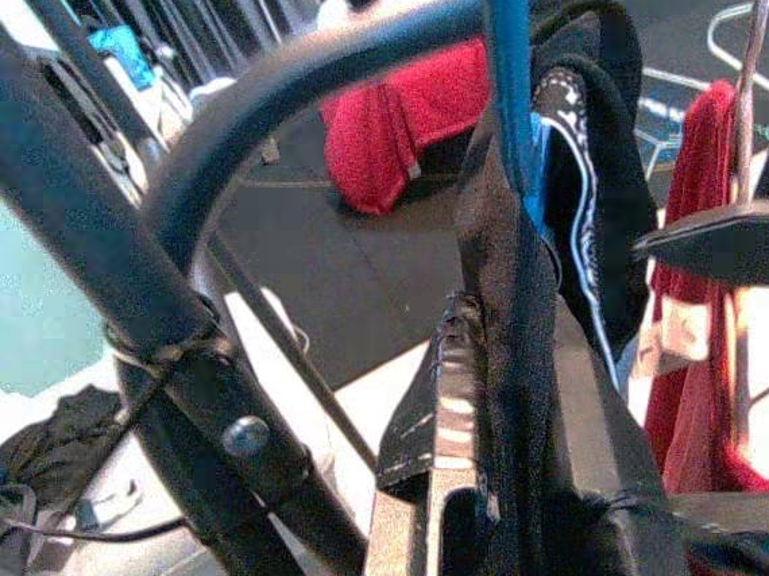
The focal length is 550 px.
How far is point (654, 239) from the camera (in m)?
0.19
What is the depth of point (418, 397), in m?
0.07
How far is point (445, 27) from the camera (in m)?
0.15
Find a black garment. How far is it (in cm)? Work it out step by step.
Position in the image: (46, 457)
Opposite edges: (26, 484), (91, 386)
Size in the image = sqrt((91 - 26)**2 + (484 - 386)**2) = 118 px
True size ~ 18.1 cm
Distance = focal length * true size / size in the image = 550 * 18.1 / 118 = 84.4 cm
